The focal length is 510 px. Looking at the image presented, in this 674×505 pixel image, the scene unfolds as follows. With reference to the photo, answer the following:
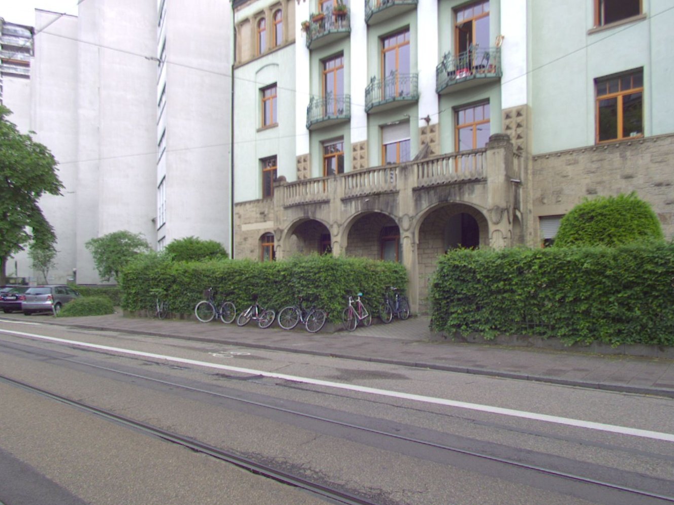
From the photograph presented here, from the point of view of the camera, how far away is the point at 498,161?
50.1ft

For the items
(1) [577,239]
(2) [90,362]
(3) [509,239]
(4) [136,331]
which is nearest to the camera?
(2) [90,362]

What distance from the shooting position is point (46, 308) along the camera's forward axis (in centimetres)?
2334

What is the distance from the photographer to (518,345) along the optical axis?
10.6 m

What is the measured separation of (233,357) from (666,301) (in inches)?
328

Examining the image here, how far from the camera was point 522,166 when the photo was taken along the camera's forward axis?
53.2 ft

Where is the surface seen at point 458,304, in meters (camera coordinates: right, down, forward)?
(2.77, 1.16, 11.65)

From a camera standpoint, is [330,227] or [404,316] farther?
[330,227]

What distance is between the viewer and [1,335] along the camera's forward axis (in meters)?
15.7

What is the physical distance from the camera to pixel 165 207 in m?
30.3

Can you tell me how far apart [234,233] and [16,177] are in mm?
14174

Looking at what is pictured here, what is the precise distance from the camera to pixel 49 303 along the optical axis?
21211 mm

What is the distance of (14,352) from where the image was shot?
11125 mm

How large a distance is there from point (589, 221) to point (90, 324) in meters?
18.0

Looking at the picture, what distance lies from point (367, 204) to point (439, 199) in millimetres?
2732

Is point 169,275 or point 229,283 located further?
point 169,275

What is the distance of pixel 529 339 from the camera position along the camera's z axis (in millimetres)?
10533

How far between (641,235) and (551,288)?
2.09 meters

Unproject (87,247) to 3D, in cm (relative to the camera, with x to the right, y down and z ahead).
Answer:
(-1622, -34, 3235)

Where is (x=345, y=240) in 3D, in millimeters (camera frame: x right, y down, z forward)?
(314, -424, 19031)

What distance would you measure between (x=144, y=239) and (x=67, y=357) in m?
27.4

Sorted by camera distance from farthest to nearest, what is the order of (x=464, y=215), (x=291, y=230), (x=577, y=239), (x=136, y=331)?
(x=291, y=230)
(x=464, y=215)
(x=136, y=331)
(x=577, y=239)

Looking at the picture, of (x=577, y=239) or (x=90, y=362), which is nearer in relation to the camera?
(x=90, y=362)
